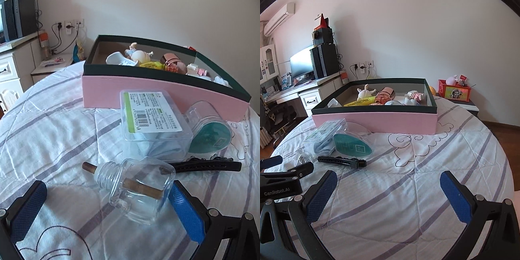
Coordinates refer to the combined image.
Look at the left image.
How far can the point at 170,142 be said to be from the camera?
117mm

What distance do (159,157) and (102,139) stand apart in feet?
0.196

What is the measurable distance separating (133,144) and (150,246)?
0.080 m

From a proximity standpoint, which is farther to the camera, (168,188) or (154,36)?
(154,36)

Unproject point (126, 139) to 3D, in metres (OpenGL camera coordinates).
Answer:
(-0.003, -0.007, -0.106)

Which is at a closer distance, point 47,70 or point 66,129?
point 66,129

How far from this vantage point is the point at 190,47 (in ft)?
3.959

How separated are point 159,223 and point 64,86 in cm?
22.2

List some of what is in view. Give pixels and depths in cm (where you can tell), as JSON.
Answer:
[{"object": "teal insert", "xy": [209, 131], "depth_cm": 12.9}, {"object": "pink storage box", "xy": [103, 90], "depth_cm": 16.9}, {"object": "clear labelled plastic box", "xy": [153, 126]}, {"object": "clear glass bottle", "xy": [138, 187]}, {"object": "black hair clip", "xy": [206, 166], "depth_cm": 13.0}]

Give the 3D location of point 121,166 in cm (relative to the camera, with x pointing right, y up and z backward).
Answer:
(-0.6, -2.8, -10.9)

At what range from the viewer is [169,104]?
14.7 centimetres

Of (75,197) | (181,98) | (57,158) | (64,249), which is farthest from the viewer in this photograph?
(181,98)

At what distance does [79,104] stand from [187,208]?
0.169 m

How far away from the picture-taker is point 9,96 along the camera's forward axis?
790mm

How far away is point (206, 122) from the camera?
122 millimetres

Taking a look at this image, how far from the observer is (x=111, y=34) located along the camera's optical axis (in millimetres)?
1081

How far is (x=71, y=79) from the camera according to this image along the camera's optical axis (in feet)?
0.750

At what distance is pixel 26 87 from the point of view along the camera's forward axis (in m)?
0.831
